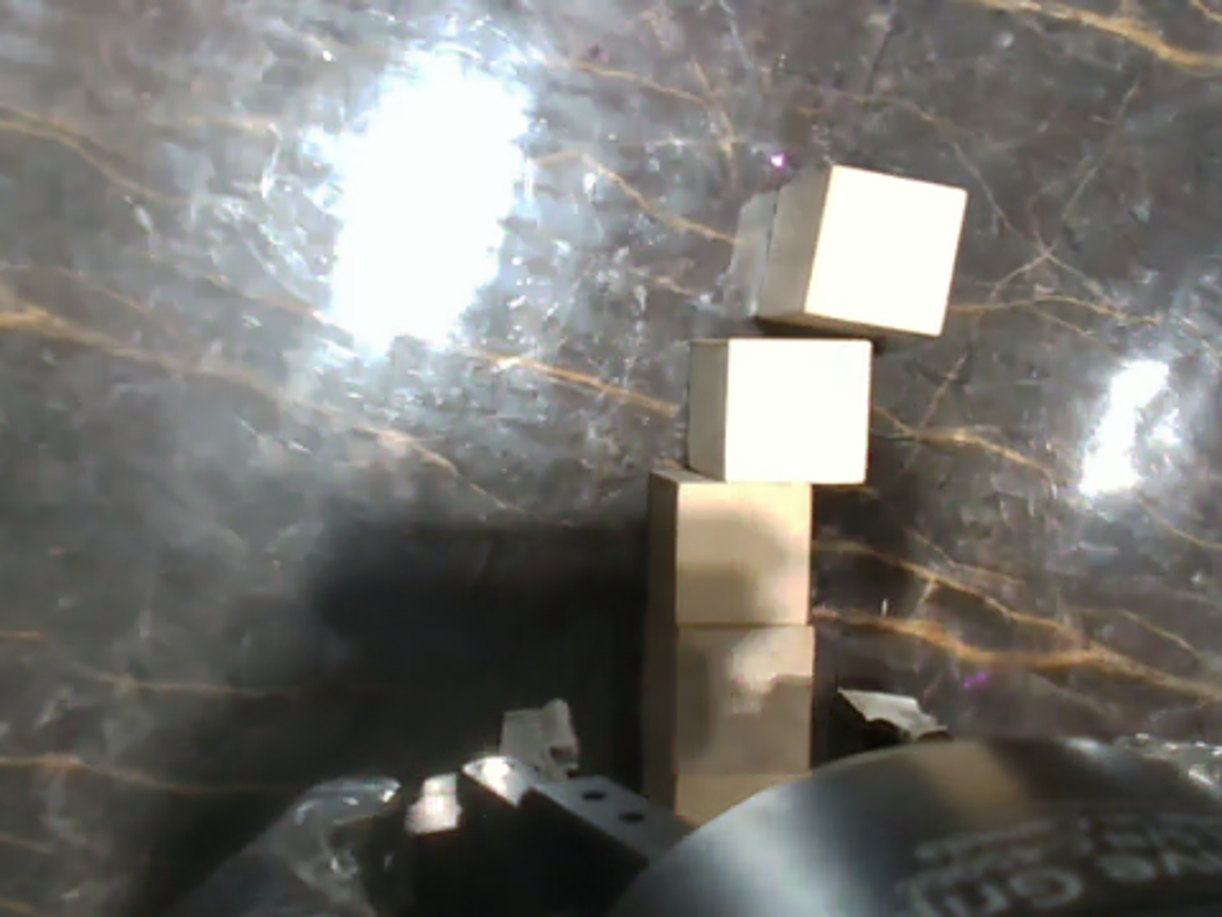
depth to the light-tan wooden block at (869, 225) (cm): 23.5
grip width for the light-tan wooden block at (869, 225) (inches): 1.5
